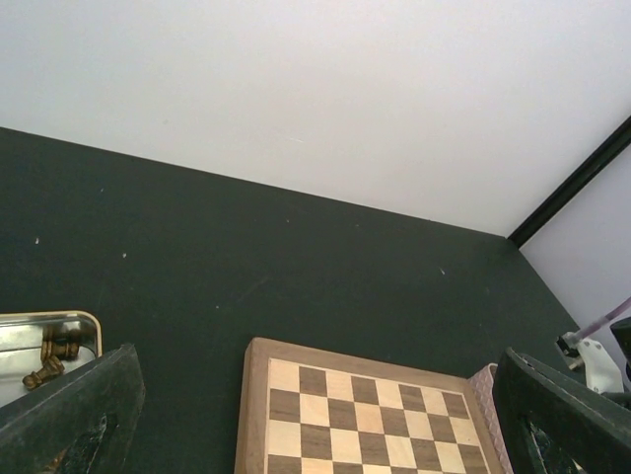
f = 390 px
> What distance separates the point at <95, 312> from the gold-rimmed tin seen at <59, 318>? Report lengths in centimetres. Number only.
6.2
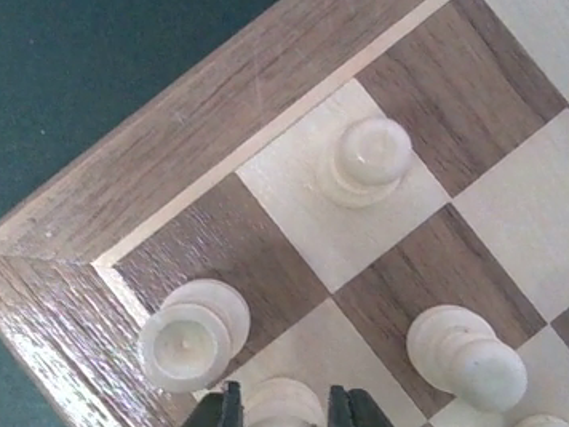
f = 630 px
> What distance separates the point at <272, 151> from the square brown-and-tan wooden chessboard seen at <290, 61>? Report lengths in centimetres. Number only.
1.8
